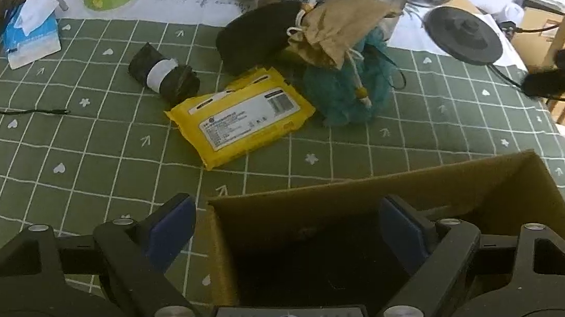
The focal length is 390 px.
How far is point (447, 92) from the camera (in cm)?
52.4
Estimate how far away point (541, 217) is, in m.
0.25
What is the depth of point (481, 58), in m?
0.57
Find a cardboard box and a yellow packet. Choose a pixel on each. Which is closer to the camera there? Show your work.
Cardboard box: at (506, 192), depth ≈ 28.7 cm
Yellow packet: at (258, 109), depth ≈ 41.3 cm
Comparison: 28.7 < 41.3
Answer: cardboard box
